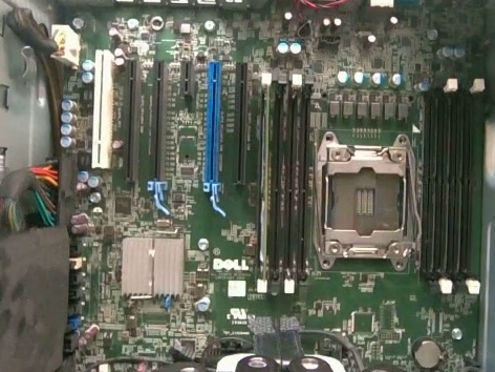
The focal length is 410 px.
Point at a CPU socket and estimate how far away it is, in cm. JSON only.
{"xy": [363, 187], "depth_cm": 31.0}
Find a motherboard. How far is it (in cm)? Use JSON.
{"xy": [274, 171], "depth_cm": 31.1}
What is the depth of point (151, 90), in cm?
31.1
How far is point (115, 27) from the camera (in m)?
0.312
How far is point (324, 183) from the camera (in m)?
0.310
